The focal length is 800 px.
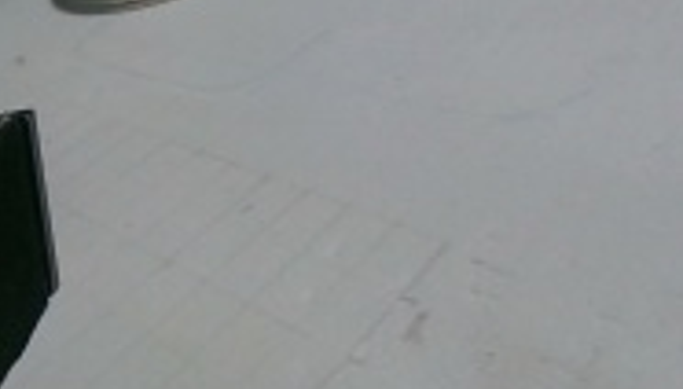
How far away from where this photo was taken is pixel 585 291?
210 mm

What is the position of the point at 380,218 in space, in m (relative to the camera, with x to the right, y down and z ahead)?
(0.012, 0.007, 0.251)

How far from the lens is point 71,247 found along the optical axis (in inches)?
10.98

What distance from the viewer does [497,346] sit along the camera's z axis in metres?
0.203

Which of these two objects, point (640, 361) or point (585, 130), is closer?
point (640, 361)

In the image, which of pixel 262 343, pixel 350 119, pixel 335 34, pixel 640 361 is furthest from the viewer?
pixel 335 34

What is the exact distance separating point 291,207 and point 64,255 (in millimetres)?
81

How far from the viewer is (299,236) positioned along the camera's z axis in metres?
0.254

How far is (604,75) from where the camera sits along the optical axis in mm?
285

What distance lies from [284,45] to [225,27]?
0.049 meters

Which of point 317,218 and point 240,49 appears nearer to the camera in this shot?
point 317,218

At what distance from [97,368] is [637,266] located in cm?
15.0

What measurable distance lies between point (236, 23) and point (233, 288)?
193 mm

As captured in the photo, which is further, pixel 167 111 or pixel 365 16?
pixel 365 16

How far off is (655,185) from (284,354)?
0.117 m

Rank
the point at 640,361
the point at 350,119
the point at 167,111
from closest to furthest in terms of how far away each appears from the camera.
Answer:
the point at 640,361
the point at 350,119
the point at 167,111

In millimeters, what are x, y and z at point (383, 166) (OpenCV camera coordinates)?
(14, -10, 273)

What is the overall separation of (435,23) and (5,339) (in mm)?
290

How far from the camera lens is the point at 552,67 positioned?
29.6cm

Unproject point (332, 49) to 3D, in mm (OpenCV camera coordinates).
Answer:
(-4, -65, 351)

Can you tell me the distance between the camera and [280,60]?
35.4 centimetres

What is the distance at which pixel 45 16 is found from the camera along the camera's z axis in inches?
18.72

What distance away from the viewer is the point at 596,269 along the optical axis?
8.46 inches
